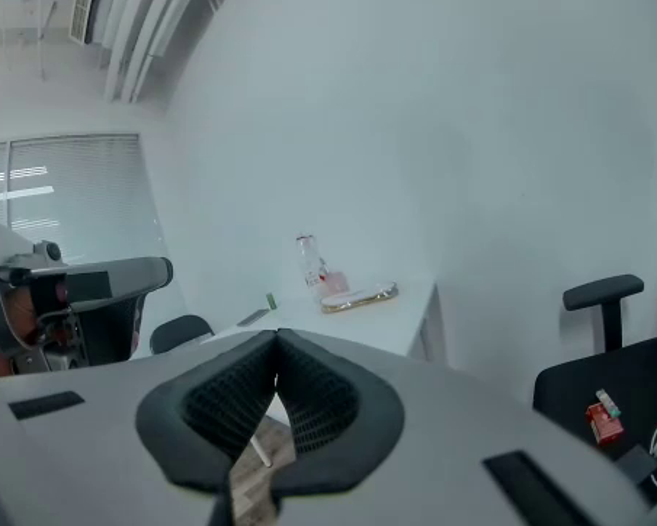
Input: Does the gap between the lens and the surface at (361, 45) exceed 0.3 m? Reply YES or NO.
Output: YES
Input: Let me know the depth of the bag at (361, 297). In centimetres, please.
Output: approx. 76.7 cm
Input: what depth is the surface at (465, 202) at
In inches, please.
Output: approx. 23.8 in
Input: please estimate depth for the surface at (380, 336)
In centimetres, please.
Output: approx. 53.8 cm
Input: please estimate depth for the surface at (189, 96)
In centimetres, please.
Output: approx. 109.3 cm
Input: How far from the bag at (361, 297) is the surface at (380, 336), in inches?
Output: approx. 9.4 in
